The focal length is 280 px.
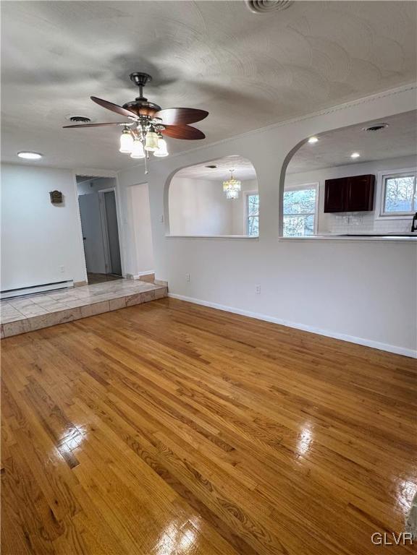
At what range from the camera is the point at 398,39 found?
5.77 feet

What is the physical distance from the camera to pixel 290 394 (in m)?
2.24

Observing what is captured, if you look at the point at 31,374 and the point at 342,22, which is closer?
the point at 342,22

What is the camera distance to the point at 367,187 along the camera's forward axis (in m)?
5.53

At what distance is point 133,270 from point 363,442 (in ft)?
17.6

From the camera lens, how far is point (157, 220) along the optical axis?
5129 mm

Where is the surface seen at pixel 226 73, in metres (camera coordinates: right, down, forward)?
(0.14, -1.51, 2.09)

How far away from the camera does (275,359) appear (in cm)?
280

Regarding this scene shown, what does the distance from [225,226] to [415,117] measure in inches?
231

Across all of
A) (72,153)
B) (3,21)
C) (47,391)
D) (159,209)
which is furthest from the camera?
(159,209)

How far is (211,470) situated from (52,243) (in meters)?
4.99

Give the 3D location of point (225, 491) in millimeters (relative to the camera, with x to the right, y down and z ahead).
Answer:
(87, 1099, 1456)

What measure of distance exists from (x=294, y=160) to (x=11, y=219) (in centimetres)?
514

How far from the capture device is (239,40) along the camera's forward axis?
1731 mm

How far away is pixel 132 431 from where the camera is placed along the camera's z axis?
1894mm

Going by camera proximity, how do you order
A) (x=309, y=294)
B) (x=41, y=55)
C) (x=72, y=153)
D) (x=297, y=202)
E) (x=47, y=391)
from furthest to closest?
(x=297, y=202)
(x=72, y=153)
(x=309, y=294)
(x=47, y=391)
(x=41, y=55)

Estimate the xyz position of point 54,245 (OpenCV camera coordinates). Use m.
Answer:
(-2.87, -0.60, 5.28)

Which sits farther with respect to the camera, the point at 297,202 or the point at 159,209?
the point at 297,202

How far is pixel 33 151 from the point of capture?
159 inches

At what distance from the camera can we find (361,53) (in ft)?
6.21

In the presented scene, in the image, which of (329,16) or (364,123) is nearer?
(329,16)

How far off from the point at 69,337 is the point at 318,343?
2.97 m

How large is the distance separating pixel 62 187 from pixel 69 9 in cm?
436
